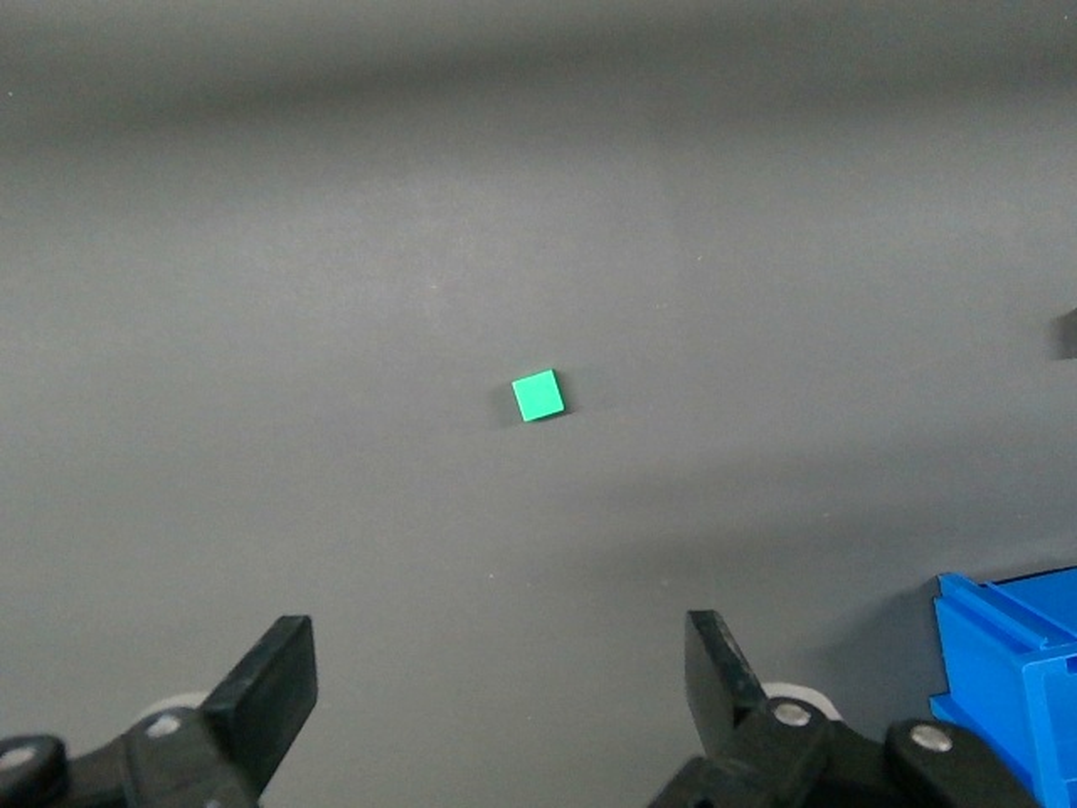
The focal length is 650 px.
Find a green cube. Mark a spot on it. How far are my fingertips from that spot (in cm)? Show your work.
Where the fingertips would meet: at (502, 657), depth ≈ 16.4 cm
Green cube: at (535, 393), depth ≈ 55.2 cm
Ahead = object depth - fingertip depth = 55.2 - 16.4 = 38.8 cm
Right of the fingertips ≈ 0.4 cm
Down from the fingertips ≈ -7.8 cm
Straight-line distance = sqrt(ahead^2 + right^2 + down^2) = sqrt(38.8^2 + 0.4^2 + (-7.8)^2) = 39.6 cm
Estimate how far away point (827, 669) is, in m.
0.593
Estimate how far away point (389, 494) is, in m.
0.591
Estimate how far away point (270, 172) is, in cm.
56.5
